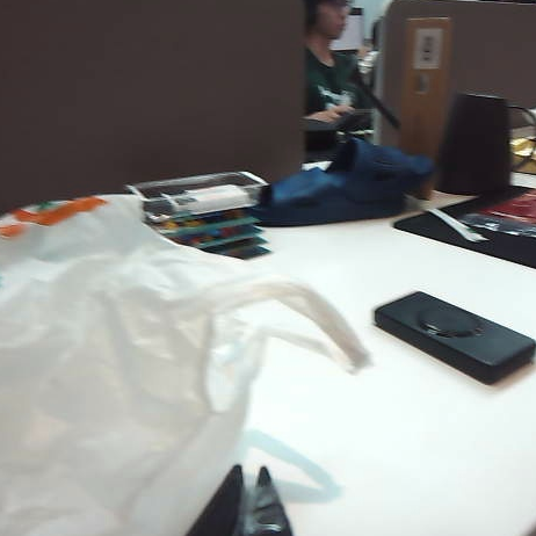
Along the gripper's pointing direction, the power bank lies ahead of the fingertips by 29.3 centimetres.
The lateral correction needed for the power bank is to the right.
